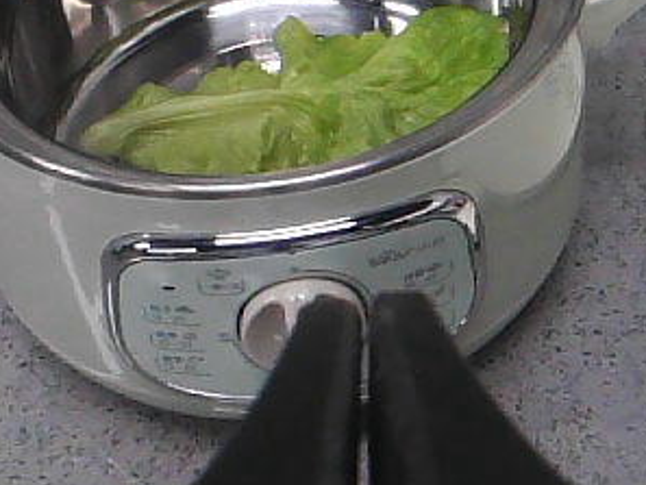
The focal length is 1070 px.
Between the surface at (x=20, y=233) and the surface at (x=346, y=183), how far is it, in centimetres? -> 11.1 cm.
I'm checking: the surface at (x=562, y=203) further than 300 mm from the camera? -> Yes.
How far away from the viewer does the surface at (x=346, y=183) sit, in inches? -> 12.2 in.
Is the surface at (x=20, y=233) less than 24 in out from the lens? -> Yes.
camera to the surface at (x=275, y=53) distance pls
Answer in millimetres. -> 474 mm.
